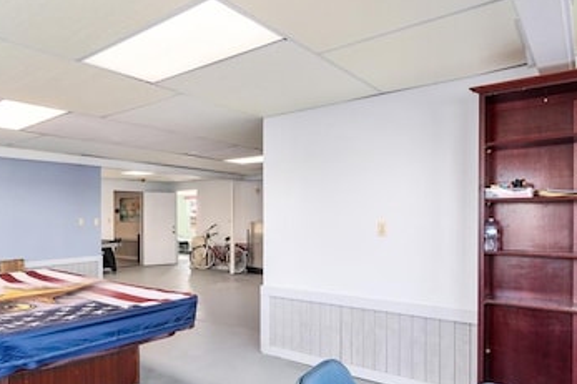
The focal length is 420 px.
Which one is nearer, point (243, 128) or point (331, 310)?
point (331, 310)

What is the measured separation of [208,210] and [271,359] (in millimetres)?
6605

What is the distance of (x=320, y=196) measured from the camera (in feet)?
12.9

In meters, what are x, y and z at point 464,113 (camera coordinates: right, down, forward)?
(1.26, -0.56, 3.29)

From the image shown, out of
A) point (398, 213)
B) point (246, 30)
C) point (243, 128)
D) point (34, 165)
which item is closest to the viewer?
point (246, 30)

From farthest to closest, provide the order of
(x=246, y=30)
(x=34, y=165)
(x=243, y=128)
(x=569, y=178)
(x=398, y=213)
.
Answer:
1. (x=34, y=165)
2. (x=243, y=128)
3. (x=398, y=213)
4. (x=569, y=178)
5. (x=246, y=30)

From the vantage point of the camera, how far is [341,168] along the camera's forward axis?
12.5 ft

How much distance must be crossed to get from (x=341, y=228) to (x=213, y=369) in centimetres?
173

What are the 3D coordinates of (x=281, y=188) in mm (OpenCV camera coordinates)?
(-93, -26, 4177)

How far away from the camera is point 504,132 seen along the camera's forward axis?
310 centimetres

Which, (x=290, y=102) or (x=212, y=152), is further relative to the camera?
(x=212, y=152)

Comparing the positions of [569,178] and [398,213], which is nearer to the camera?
[569,178]

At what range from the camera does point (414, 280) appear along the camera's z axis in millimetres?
3429

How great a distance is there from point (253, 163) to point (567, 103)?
5.78m

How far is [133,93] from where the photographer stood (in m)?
3.27

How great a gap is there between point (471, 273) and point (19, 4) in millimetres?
3257

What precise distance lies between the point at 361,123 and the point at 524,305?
1.80 m

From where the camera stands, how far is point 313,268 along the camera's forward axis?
13.0ft

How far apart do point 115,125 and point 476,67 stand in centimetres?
337

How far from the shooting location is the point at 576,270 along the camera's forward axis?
284 centimetres

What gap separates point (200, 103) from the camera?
3.66 meters

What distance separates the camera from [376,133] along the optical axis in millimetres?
3648

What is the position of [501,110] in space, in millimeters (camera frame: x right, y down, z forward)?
(1435, -552, 3114)
